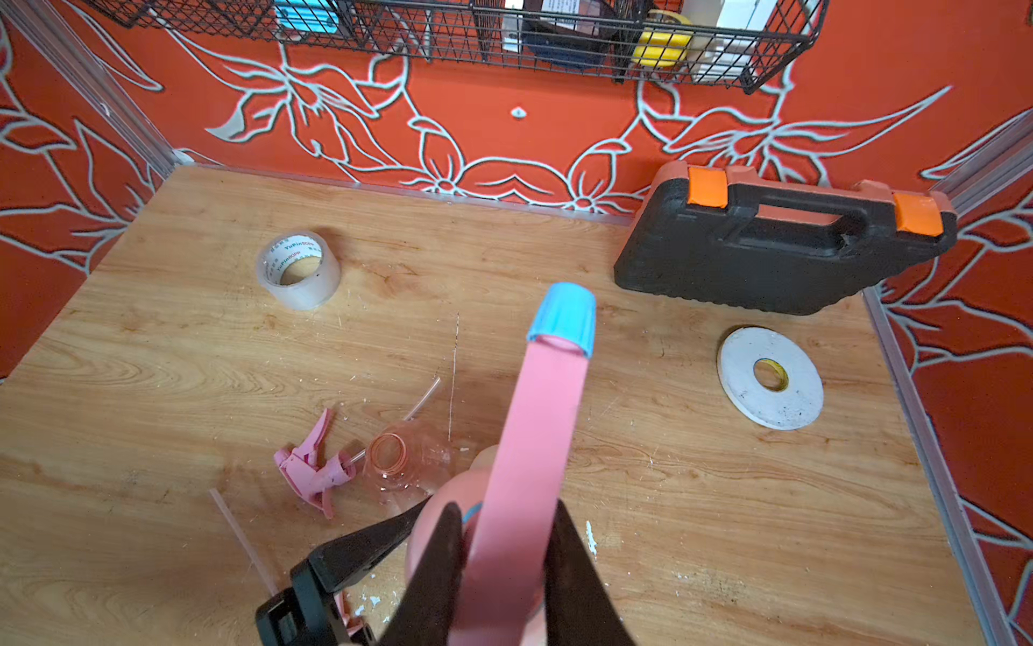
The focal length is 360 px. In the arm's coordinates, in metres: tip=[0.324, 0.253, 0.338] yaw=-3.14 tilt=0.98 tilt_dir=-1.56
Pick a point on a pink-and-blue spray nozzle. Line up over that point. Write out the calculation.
Pink-and-blue spray nozzle: pixel (537, 426)
Spot straight below the gripper: (507, 521)
Gap right in the picture: about 0.007 m
Gap up in the picture: about 0.016 m
Picture right, in the arm's axes = (cos(yaw), sin(yaw)) = (cos(-3.14), sin(-3.14)) = (-1.000, -0.002)
Picture up, in the arm's axes = (-sin(yaw), cos(yaw)) = (0.002, -1.000)
Move = gap right * picture right + gap up * picture up = 0.007 * (-1.000, -0.002) + 0.016 * (0.002, -1.000) = (-0.007, -0.016) m
Target = tip + move = (0.324, 0.253) + (-0.007, -0.016) = (0.317, 0.237) m
Length of the move = sqrt((-0.007)^2 + (-0.016)^2) = 0.017 m
Lined up to begin with (within 0.02 m)? 0.017 < 0.02, so yes
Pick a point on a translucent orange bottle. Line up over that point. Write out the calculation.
Translucent orange bottle: pixel (409, 458)
Spot straight below the gripper: (507, 521)
Gap right in the picture: about -0.084 m
Gap up in the picture: about 0.049 m
Picture right, in the arm's axes = (cos(yaw), sin(yaw)) = (cos(-3.14), sin(-3.14)) = (-1.000, -0.002)
Picture up, in the arm's axes = (-sin(yaw), cos(yaw)) = (0.002, -1.000)
Move = gap right * picture right + gap up * picture up = -0.084 * (-1.000, -0.002) + 0.049 * (0.002, -1.000) = (0.084, -0.049) m
Target = tip + move = (0.324, 0.253) + (0.084, -0.049) = (0.408, 0.204) m
Length of the move = sqrt(0.084^2 + (-0.049)^2) = 0.097 m
Lined up to begin with (within 0.02 m)? 0.097 >= 0.02, so no
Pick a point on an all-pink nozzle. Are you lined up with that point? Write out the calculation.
All-pink nozzle: pixel (313, 472)
Spot straight below the gripper: (507, 521)
Gap right in the picture: about -0.211 m
Gap up in the picture: about 0.051 m
Picture right, in the arm's axes = (cos(yaw), sin(yaw)) = (cos(-3.14), sin(-3.14)) = (-1.000, -0.002)
Picture up, in the arm's axes = (-sin(yaw), cos(yaw)) = (0.002, -1.000)
Move = gap right * picture right + gap up * picture up = -0.211 * (-1.000, -0.002) + 0.051 * (0.002, -1.000) = (0.211, -0.051) m
Target = tip + move = (0.324, 0.253) + (0.211, -0.051) = (0.535, 0.202) m
Length of the move = sqrt(0.211^2 + (-0.051)^2) = 0.217 m
Lined up (within 0.02 m)? 0.217 >= 0.02, so no
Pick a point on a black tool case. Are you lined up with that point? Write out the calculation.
Black tool case: pixel (777, 251)
Spot straight below the gripper: (507, 521)
Gap right in the picture: about 0.277 m
Gap up in the picture: about 0.239 m
Picture right, in the arm's axes = (cos(yaw), sin(yaw)) = (cos(-3.14), sin(-3.14)) = (-1.000, -0.002)
Picture up, in the arm's axes = (-sin(yaw), cos(yaw)) = (0.002, -1.000)
Move = gap right * picture right + gap up * picture up = 0.277 * (-1.000, -0.002) + 0.239 * (0.002, -1.000) = (-0.277, -0.240) m
Target = tip + move = (0.324, 0.253) + (-0.277, -0.240) = (0.047, 0.013) m
Length of the move = sqrt((-0.277)^2 + (-0.240)^2) = 0.367 m
Lined up (within 0.02 m)? 0.367 >= 0.02, so no
